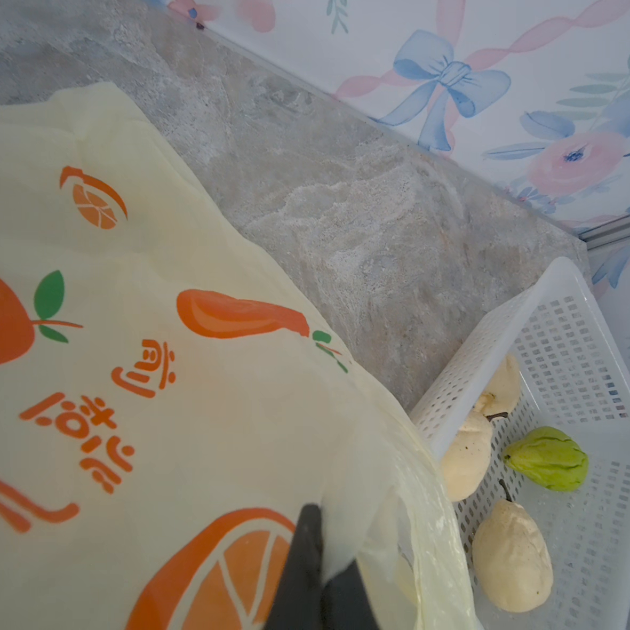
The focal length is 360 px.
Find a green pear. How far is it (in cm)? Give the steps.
Position in the image: (548, 459)
Edges: (534, 482), (563, 432)
Size in the image = sqrt((563 - 534)**2 + (482 - 432)**2) = 58 px
Actual size ~ 6.3 cm
Depth = focal length * actual size / size in the image = 360 * 6.3 / 58 = 39.1 cm
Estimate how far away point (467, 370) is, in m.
0.317
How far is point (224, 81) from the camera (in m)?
0.321
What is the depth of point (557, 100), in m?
0.414
